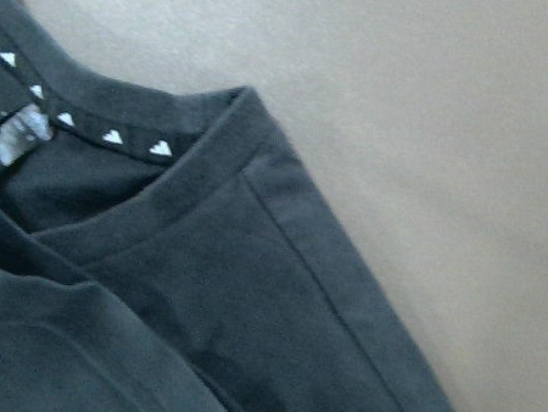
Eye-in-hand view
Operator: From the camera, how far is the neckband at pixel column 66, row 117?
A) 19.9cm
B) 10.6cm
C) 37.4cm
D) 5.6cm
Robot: A) 19.9cm
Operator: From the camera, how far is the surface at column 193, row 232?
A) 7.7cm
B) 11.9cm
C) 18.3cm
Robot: C) 18.3cm
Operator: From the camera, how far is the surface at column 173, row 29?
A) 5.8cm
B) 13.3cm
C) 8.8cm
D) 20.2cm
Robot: D) 20.2cm
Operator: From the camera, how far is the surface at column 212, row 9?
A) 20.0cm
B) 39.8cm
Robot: A) 20.0cm
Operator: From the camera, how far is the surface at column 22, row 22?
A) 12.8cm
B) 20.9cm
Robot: B) 20.9cm
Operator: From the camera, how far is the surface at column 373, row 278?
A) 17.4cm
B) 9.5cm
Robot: A) 17.4cm
